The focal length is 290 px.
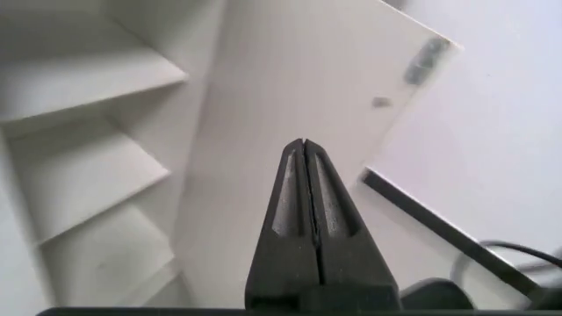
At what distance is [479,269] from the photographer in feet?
2.854
